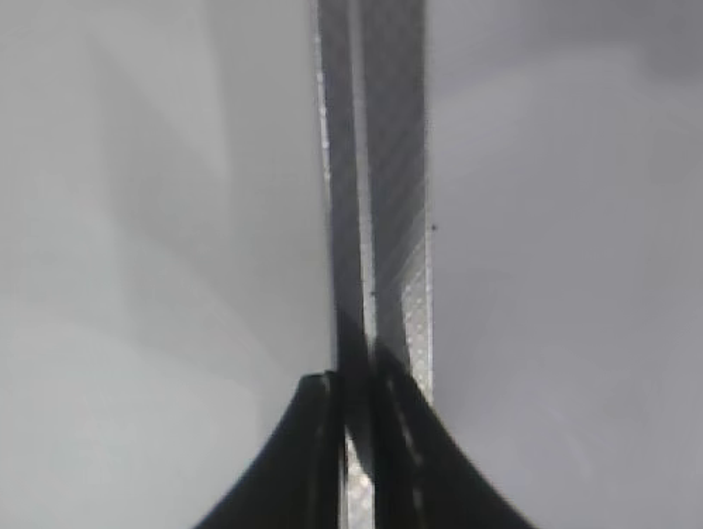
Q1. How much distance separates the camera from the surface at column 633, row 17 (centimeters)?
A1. I'd estimate 10.8cm.

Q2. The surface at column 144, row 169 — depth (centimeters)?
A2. Roughly 13.1cm from the viewpoint.

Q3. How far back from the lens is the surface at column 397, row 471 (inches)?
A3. Estimated at 3.4in.

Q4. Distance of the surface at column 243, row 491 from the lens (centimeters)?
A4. The depth is 8.3cm.

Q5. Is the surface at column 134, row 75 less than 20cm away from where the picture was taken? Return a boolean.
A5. true

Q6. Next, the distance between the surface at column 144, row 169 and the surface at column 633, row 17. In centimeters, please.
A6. About 8.8cm.

